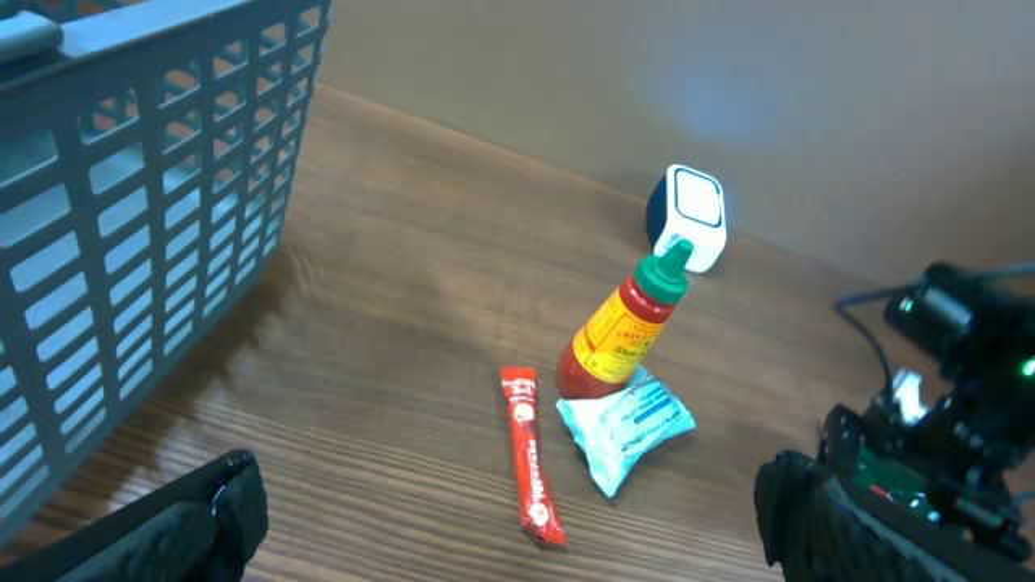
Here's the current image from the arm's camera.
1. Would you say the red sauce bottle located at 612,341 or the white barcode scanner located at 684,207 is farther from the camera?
white barcode scanner
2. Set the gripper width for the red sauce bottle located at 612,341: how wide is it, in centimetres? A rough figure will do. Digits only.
5
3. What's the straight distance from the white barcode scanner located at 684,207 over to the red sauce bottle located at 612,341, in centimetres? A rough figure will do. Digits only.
33
